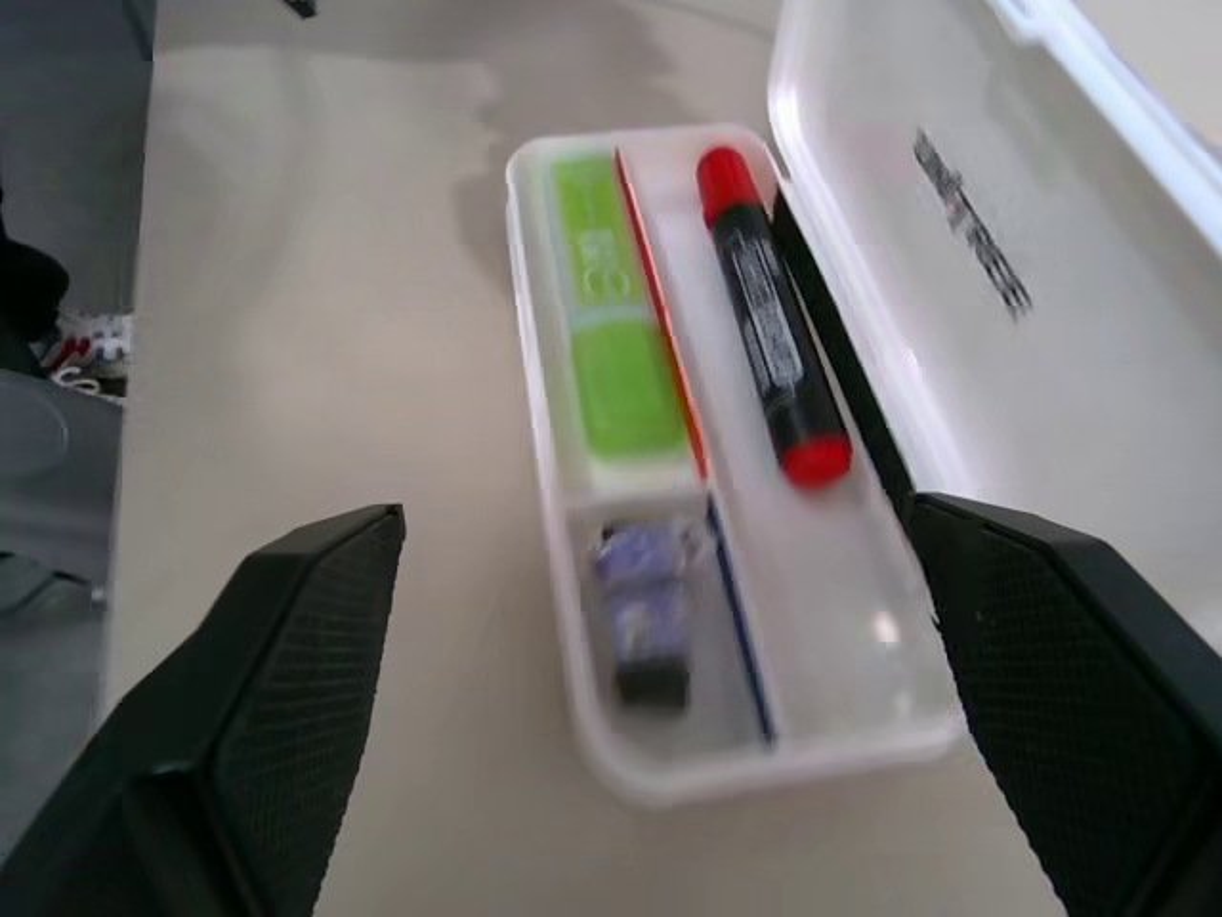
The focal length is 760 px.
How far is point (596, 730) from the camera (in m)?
0.145
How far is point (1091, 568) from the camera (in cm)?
7.1
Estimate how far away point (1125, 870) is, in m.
0.062
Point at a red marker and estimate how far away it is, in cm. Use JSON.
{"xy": [808, 434], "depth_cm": 17.5}
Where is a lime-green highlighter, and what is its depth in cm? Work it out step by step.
Pixel: (631, 405)
Endpoints: (565, 318), (647, 299)
Size in the image = sqrt((647 - 565)^2 + (318 - 299)^2) = 84 px
Real size ≈ 2.2 cm
Distance = focal length * real size / size in the image = 760 * 2.2 / 84 = 19.9 cm
